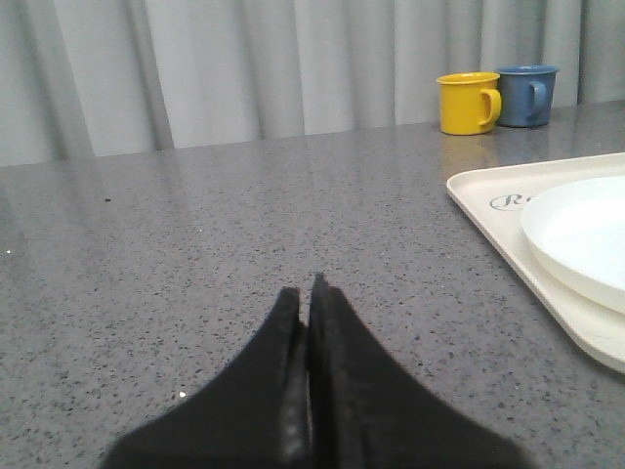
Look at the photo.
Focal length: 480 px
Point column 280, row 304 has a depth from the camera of 111 millimeters.
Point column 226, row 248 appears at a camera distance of 379 millimeters.
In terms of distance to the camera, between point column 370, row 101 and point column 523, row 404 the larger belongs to point column 370, row 101.
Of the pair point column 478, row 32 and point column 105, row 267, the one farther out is point column 478, row 32.
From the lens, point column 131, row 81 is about 687 millimeters away.
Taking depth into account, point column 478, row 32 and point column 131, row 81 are 496 millimeters apart.
